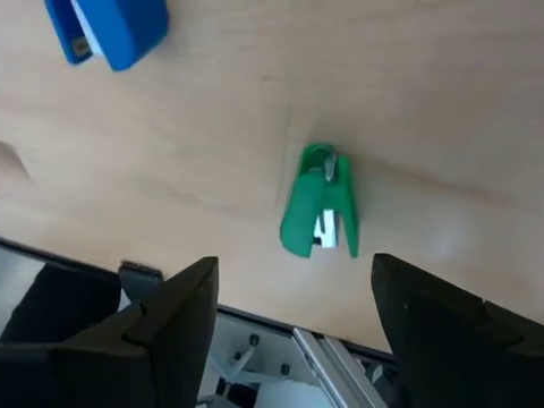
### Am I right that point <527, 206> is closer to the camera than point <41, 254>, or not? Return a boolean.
True

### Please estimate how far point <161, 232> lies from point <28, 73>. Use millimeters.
Around 85 mm, point to point.

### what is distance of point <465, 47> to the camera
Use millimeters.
The camera is 85 mm from point <465, 47>.

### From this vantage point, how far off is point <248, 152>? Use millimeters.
Close to 124 mm.

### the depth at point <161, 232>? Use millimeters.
Looks like 175 mm.

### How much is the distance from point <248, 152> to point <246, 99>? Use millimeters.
About 20 mm, straight-line.

